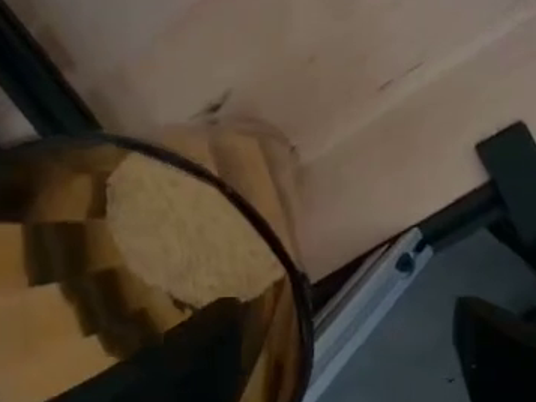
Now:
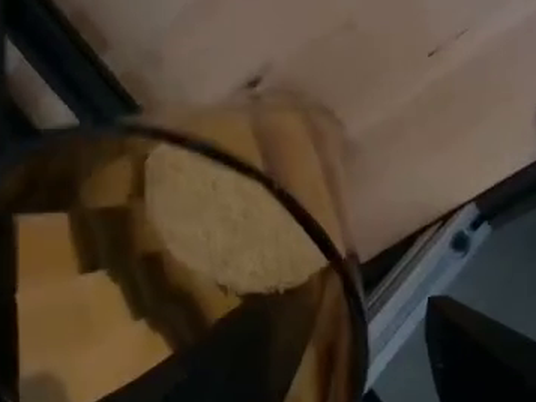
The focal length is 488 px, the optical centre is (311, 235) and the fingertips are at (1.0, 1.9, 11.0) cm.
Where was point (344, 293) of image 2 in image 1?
[296, 305]
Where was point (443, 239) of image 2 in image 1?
[389, 260]
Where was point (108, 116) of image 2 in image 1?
[72, 132]
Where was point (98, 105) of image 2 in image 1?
[61, 122]
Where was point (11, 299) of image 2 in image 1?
out of view
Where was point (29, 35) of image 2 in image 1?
out of view
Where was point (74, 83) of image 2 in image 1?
[38, 100]
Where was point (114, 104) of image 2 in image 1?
[78, 121]
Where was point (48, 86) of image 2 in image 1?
[13, 103]
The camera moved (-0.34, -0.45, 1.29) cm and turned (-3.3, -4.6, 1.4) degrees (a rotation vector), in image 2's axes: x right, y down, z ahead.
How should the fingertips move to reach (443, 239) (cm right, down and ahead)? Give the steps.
Same point in image 1: (389, 260)
Lens distortion: small
Corrected for the turn = (389, 260) rotated by (3.3, 4.6, -1.4) degrees = (430, 230)
Shift in x = 430 - 443 = -13 px
Pixels from centre = 430 - 311 = 119 px
Depth = (focal length × move right - pixels from centre × move ahead) / shift = (488 × (-0.34) - 119 × 1.29) / (-13) = (-165.92 - 153.51) / (-13) = -319.43 / (-13) = 24.6 cm
Right of the camera = (x - centre x) × depth / focal length = (443 - 311) × 24.6 / 488 = 6.7 cm
Down from the camera = (y - centre y) × depth / focal length = (239 - 235) × 24.6 / 488 = 0.2 cm
Offset = (right, down, depth) - fingertips = (6.7, 0.2, 24.6) - (1.0, 1.9, 11.0) = (5.7, -1.7, 13.6) cm
Would the fingertips close on that exact spot? no
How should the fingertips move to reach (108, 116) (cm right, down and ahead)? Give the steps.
Same point in image 1: (72, 132)
Lens distortion: small
Corrected for the turn = (72, 132) rotated by (3.3, 4.6, -1.4) degrees = (113, 112)
Shift in x = 113 - 108 = 5 px, too small to triangulate
Depth by eye ≈ 23.1 cm
Right of the camera = (x - centre x) × depth / focal length = (108 - 311) × 23.1 / 488 = -9.6 cm
Down from the camera = (y - centre y) × depth / focal length = (116 - 235) × 23.1 / 488 = -5.6 cm
Offset = (right, down, depth) - fingertips = (-9.6, -5.6, 23.1) - (1.0, 1.9, 11.0) = (-10.6, -7.5, 12.1) cm
Would the fingertips close on that exact spot? no
